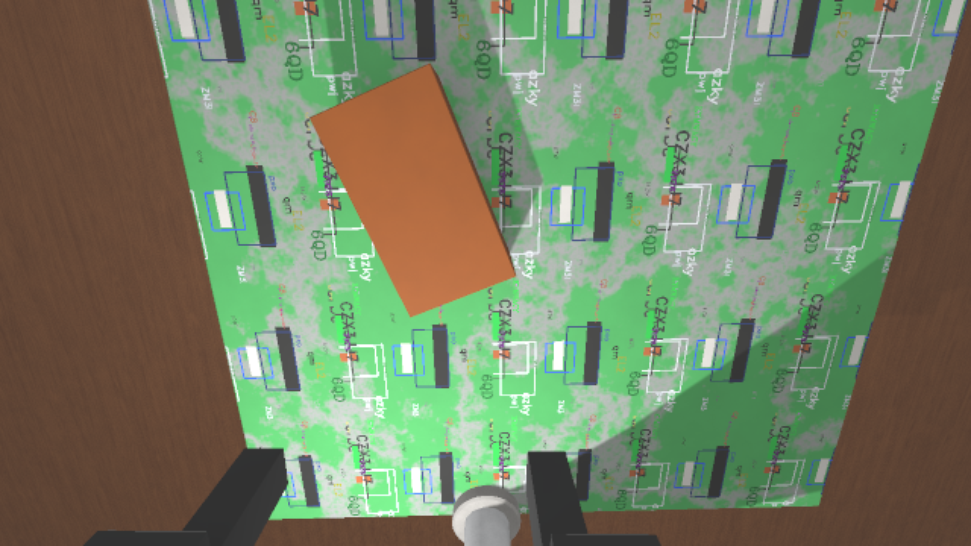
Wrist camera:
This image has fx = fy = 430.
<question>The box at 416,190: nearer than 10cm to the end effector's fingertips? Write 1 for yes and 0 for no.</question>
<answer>0</answer>
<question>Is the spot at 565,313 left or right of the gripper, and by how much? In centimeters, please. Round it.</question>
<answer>12cm to the right</answer>
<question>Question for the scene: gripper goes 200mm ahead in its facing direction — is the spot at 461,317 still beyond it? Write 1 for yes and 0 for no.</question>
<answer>1</answer>
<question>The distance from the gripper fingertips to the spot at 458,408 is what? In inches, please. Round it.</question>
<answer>17in</answer>
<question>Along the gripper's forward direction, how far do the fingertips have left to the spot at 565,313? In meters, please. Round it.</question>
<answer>0.36m</answer>
